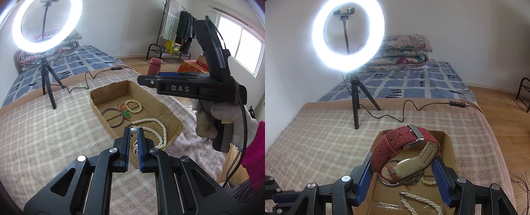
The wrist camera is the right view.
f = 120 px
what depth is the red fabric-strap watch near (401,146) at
8.0 cm
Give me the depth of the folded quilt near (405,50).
100.2 cm
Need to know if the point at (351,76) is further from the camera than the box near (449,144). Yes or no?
Yes
